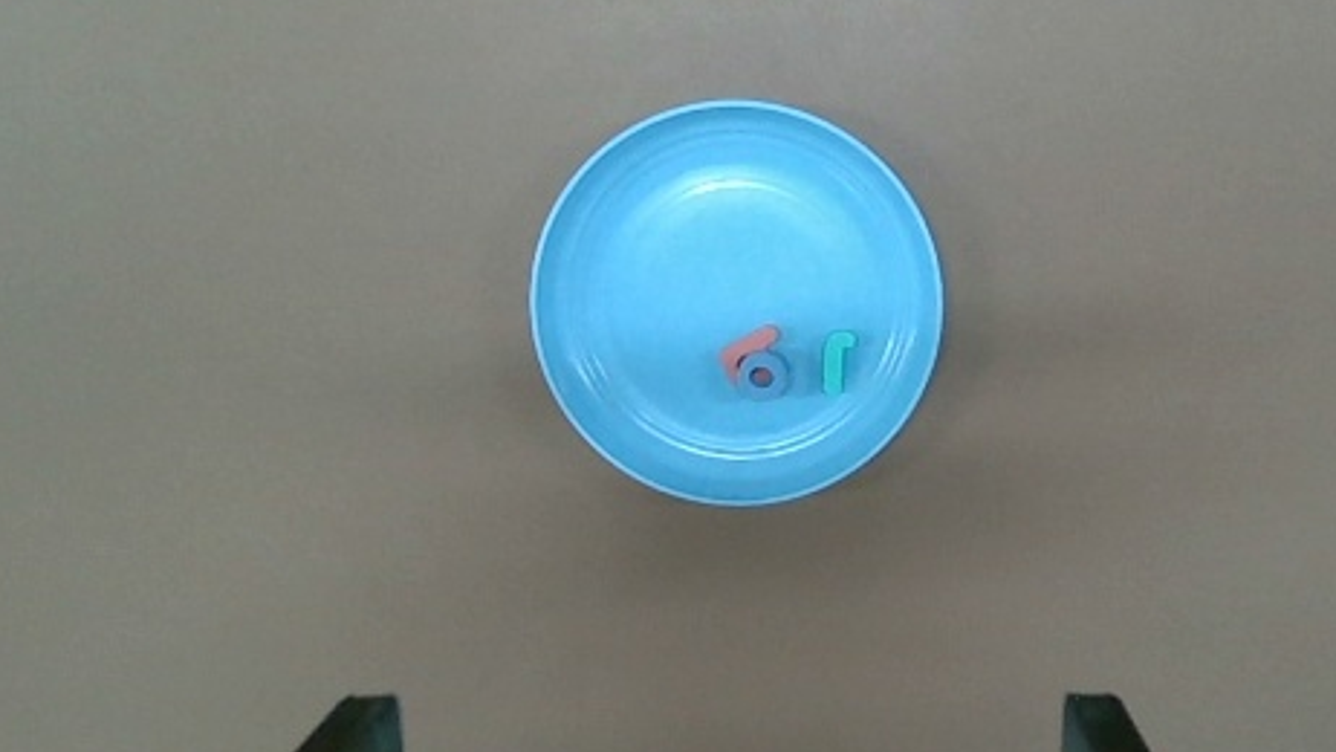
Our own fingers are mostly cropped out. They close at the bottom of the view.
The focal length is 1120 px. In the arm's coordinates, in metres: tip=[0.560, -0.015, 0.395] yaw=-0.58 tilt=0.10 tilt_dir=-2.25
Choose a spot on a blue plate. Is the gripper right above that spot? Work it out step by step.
Blue plate: at (735, 305)
Where the gripper would land: (794, 272)
Offset right in the image ≈ -0.029 m
Offset up in the image ≈ -0.016 m
Image right, in the arm's axes = (cos(yaw), sin(yaw)) = (cos(-0.58), sin(-0.58)) = (0.836, -0.548)
Image up, in the arm's axes = (-sin(yaw), cos(yaw)) = (0.548, 0.836)
Move = offset right × image right + offset up × image up = -0.029 × (0.836, -0.548) + (-0.016) × (0.548, 0.836) = (-0.033, 0.003) m
New position = tip + move = (0.560, -0.015) + (-0.033, 0.003) = (0.527, -0.012) m
Length of the move = √((-0.033)² + 0.003²) = 0.033 m
Lined up (within 0.02 m)? 0.033 ≥ 0.02, so no
